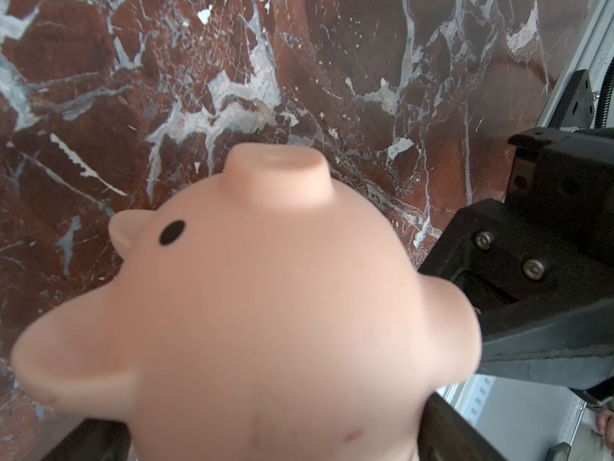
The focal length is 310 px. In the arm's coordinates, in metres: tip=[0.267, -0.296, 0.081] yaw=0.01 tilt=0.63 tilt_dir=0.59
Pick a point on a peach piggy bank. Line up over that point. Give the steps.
Peach piggy bank: at (268, 343)
Going straight down, the gripper lands at: (273, 406)
Error right in the image: about -0.016 m
Error up in the image: about 0.034 m
Image right, in the arm's axes = (cos(yaw), sin(yaw)) = (cos(0.01), sin(0.01)) = (1.000, 0.010)
Image up, in the arm's axes = (-sin(yaw), cos(yaw)) = (-0.010, 1.000)
Move = error right * image right + error up * image up = -0.016 * (1.000, 0.010) + 0.034 * (-0.010, 1.000) = (-0.016, 0.034) m
Goal = tip + move = (0.267, -0.296) + (-0.016, 0.034) = (0.251, -0.262) m
Distance to move = sqrt((-0.016)^2 + 0.034^2) = 0.038 m
Lined up already (within 0.02 m)? 0.038 >= 0.02, so no
